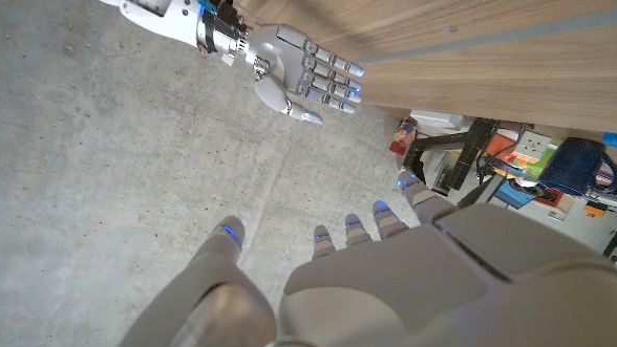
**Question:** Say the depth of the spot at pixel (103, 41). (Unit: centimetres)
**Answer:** 68.2 centimeters.

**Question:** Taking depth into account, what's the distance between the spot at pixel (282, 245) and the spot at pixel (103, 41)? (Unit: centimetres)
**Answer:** 90.1 centimeters.

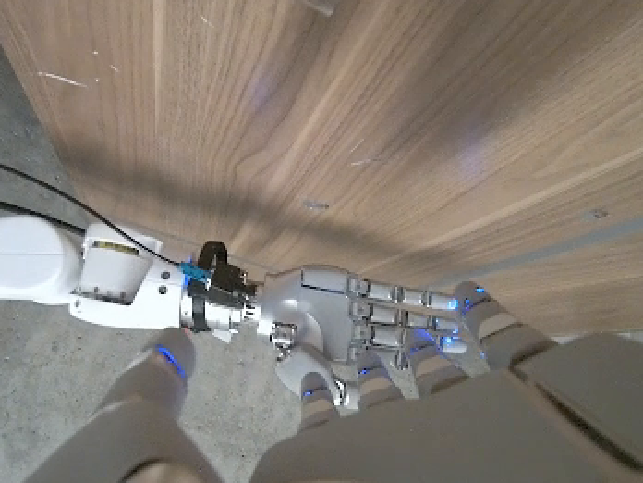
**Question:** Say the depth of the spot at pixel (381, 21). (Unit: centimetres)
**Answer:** 21.7 centimeters.

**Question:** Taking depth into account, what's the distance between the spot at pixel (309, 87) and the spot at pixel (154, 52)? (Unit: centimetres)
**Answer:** 10.0 centimeters.

